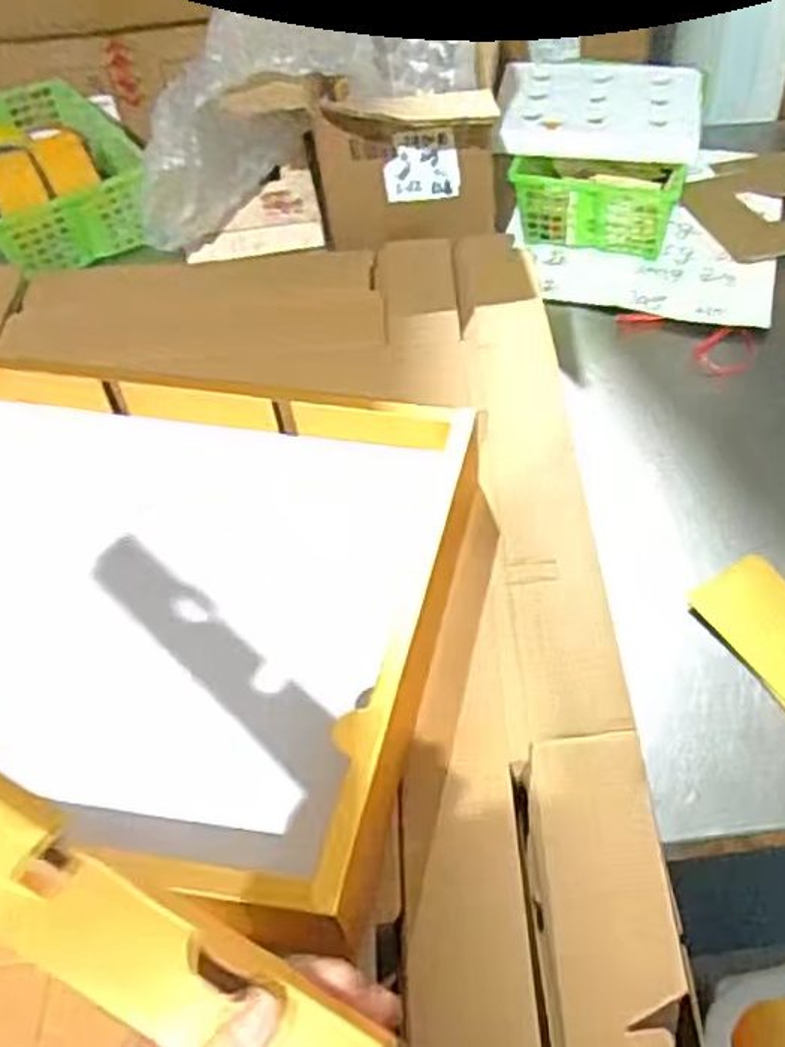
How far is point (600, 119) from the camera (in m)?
1.108
